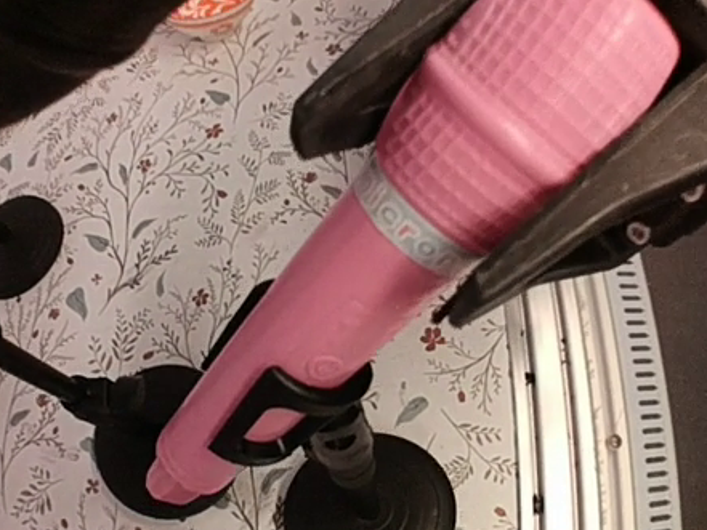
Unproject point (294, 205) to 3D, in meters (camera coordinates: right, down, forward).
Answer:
(-0.051, -0.051, 0.465)

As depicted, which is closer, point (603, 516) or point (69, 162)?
point (603, 516)

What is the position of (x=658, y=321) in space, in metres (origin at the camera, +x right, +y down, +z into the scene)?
(0.250, 0.043, 0.399)

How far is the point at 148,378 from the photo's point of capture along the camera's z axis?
38.0cm

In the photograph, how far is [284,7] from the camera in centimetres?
61.0

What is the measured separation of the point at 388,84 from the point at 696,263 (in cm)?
43.3

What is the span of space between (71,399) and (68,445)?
0.589 feet

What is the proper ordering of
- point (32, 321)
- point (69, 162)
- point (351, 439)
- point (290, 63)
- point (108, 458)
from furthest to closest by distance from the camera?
point (290, 63) → point (69, 162) → point (32, 321) → point (108, 458) → point (351, 439)

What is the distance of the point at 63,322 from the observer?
0.420m

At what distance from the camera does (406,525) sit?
320 mm

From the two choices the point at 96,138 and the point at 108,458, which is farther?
the point at 96,138

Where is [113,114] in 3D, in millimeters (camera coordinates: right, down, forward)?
(-258, -165, 537)

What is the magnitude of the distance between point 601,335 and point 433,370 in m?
0.138

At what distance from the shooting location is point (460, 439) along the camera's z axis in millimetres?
365

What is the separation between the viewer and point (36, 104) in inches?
2.53

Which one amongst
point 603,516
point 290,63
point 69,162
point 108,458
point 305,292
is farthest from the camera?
point 290,63

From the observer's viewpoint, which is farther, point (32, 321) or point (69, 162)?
point (69, 162)

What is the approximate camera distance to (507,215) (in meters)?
0.102

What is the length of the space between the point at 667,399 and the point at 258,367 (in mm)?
363

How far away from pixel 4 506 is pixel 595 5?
47.7 cm

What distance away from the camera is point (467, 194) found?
0.101 m

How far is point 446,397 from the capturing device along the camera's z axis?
38.0 cm

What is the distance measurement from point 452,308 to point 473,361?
0.308 meters
